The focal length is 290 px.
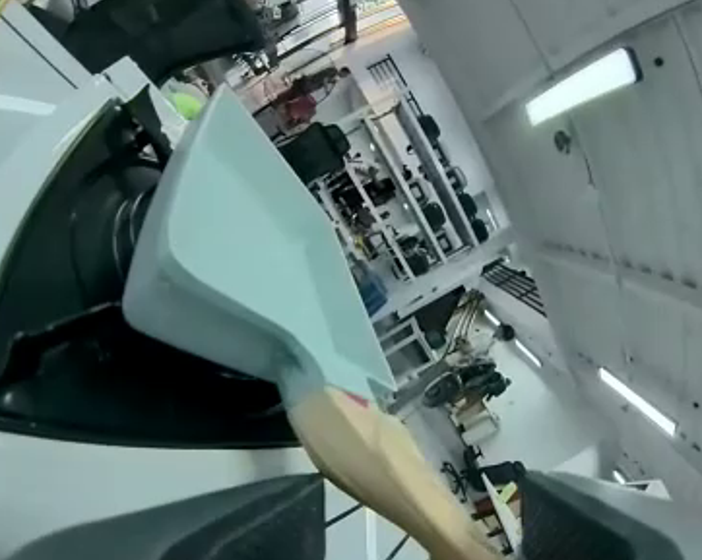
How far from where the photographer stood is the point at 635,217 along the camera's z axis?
1.714 meters

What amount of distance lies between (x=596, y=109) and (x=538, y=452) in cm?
472.9

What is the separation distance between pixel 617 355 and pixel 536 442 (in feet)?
6.930

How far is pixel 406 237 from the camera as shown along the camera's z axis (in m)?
3.279

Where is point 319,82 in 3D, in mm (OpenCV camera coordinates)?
(-715, -3623, 5157)

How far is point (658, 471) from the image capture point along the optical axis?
2022 millimetres

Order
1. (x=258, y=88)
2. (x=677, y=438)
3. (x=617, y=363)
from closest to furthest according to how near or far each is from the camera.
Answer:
(x=677, y=438), (x=617, y=363), (x=258, y=88)

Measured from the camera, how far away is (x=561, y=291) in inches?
138.29

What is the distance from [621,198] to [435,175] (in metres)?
1.898

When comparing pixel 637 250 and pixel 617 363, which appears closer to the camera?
pixel 637 250

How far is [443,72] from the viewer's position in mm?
3239

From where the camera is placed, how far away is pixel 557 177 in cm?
258.5

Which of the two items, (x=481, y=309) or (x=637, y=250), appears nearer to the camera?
(x=637, y=250)

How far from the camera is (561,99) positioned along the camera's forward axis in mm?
1592

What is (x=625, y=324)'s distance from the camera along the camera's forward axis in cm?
227.1

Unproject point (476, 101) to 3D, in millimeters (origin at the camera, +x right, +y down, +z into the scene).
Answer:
(1398, -2258, 3199)

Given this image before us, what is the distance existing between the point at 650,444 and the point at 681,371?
1.689 metres

